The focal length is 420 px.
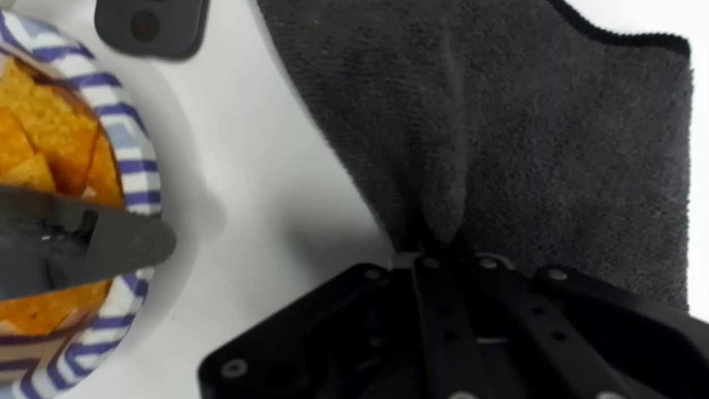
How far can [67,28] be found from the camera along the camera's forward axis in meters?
0.183

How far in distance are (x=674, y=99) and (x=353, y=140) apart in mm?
129

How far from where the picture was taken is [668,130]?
0.165 m

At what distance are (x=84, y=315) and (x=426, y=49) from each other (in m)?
0.176

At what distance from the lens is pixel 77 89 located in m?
0.150

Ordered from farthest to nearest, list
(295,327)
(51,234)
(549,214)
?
(549,214), (51,234), (295,327)

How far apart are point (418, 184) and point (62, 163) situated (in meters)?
0.148

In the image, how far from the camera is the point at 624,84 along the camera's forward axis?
168 millimetres

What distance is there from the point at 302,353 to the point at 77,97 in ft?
0.451

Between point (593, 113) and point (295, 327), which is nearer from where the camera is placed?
point (295, 327)

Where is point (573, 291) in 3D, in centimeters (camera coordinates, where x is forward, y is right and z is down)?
(11.2, 5.9, 2.5)

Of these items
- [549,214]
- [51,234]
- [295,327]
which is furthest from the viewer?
[549,214]

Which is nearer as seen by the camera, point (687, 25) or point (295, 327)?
point (295, 327)

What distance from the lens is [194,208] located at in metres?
0.183

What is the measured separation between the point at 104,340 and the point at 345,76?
0.432ft

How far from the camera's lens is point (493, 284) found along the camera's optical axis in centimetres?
11.5

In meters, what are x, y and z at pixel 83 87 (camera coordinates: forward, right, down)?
(0.147, -0.095, -0.040)

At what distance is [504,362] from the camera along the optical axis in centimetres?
9.0

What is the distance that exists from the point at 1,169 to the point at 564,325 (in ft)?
0.689

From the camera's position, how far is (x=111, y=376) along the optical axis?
7.44 inches

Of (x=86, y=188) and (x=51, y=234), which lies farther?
(x=86, y=188)

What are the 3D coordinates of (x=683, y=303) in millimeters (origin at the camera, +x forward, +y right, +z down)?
(167, 132, 42)

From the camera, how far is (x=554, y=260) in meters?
0.168
